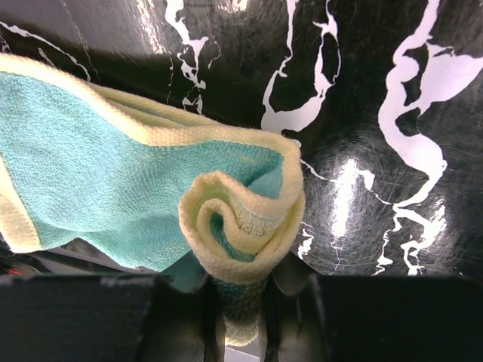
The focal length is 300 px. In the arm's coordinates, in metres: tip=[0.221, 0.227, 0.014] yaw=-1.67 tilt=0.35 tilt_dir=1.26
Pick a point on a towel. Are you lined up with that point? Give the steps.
Towel: pixel (145, 179)
Going straight down, the gripper lands at: (246, 211)
Offset right in the image ≈ -0.042 m
Offset up in the image ≈ 0.027 m
Image right, in the arm's axes = (cos(yaw), sin(yaw)) = (cos(-1.67), sin(-1.67)) = (-0.099, -0.995)
Image up, in the arm's axes = (-sin(yaw), cos(yaw)) = (0.995, -0.099)
Move = offset right · image right + offset up · image up = -0.042 · (-0.099, -0.995) + 0.027 · (0.995, -0.099) = (0.031, 0.039) m
Goal = tip + move = (0.221, 0.227) + (0.031, 0.039) = (0.252, 0.266) m
Distance to move = √(0.031² + 0.039²) = 0.050 m
Lined up (within 0.02 m)? 0.050 ≥ 0.02, so no
